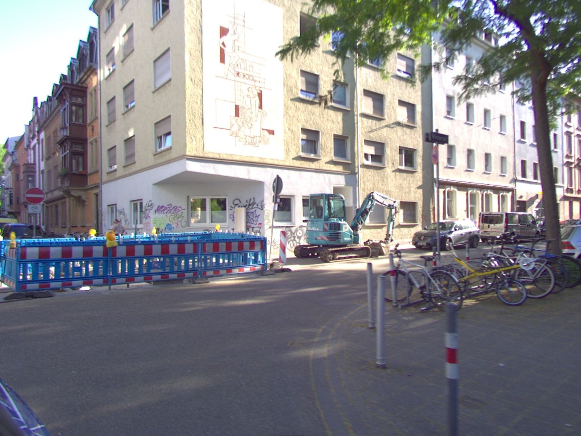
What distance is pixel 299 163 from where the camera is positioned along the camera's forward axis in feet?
55.4

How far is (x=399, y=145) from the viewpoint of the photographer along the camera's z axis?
21363 millimetres

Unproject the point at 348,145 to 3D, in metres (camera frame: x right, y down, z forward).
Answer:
(3.05, -3.71, 19.02)

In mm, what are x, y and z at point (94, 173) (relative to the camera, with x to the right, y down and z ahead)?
(-12717, -2778, 23660)

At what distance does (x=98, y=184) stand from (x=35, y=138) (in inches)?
1091

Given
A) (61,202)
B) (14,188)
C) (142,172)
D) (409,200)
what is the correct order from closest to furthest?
(142,172)
(409,200)
(61,202)
(14,188)

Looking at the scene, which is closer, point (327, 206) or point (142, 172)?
point (327, 206)

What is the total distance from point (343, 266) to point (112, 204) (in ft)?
46.9

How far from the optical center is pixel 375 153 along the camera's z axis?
793 inches

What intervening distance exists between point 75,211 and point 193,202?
666 inches

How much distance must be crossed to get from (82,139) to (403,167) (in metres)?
21.3

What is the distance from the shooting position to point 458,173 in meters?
24.9

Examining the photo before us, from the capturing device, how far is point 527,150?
3217 cm

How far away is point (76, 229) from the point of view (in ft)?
91.2

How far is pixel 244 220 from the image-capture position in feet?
51.3

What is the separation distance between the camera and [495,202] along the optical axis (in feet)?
92.1

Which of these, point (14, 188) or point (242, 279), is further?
point (14, 188)

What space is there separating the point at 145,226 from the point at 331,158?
373 inches

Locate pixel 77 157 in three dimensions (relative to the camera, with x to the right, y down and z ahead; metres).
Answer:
(-14.30, -3.92, 24.47)

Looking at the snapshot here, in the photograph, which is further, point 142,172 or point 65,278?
point 142,172

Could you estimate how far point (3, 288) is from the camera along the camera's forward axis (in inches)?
339

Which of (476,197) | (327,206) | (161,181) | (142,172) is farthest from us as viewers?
(476,197)

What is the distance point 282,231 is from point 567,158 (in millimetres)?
37663
